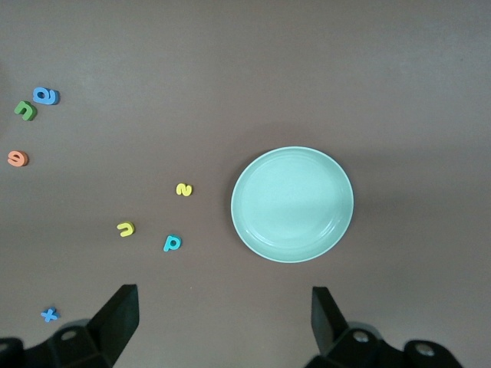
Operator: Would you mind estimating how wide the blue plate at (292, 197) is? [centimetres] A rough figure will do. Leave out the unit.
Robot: 20
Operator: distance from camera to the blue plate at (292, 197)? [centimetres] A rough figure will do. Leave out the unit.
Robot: 50
